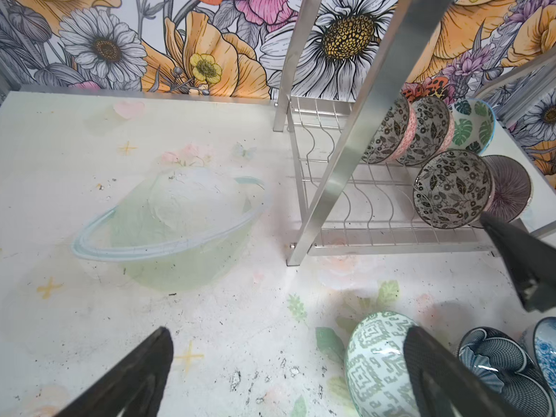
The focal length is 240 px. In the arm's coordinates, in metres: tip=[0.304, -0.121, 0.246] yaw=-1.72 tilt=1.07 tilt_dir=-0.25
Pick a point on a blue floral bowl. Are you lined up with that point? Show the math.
Blue floral bowl: at (489, 352)
Where the gripper would land if lowered straight down: (253, 368)
Gap right in the picture ≈ 0.304 m
Gap up in the picture ≈ 0.013 m
Picture right, in the arm's axes = (cos(yaw), sin(yaw)) = (cos(-1.72), sin(-1.72)) = (-0.149, -0.989)
Picture up, in the arm's axes = (-sin(yaw), cos(yaw)) = (0.989, -0.149)
Move = gap right × picture right + gap up × picture up = 0.304 × (-0.149, -0.989) + 0.013 × (0.989, -0.149) = (-0.032, -0.303) m
Goal = tip + move = (0.304, -0.121) + (-0.032, -0.303) = (0.272, -0.424) m
Length of the move = √((-0.032)² + (-0.303)²) = 0.305 m
Lined up (within 0.02 m)? 0.305 ≥ 0.02, so no
